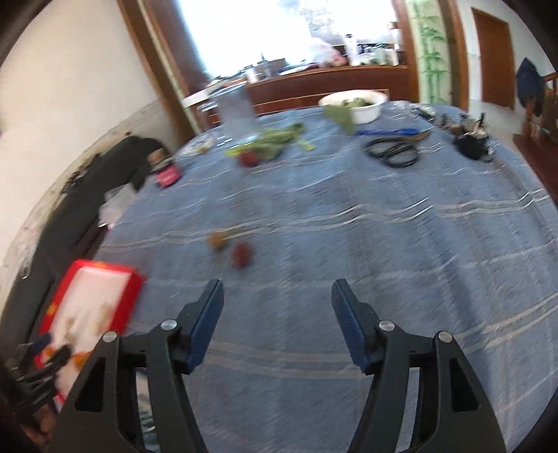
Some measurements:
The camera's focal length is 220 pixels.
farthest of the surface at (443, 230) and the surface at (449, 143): the surface at (449, 143)
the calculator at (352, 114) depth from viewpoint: no calculator visible
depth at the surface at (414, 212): 21.0 cm
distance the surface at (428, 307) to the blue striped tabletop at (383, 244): 8.0 cm
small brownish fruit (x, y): (218, 240)
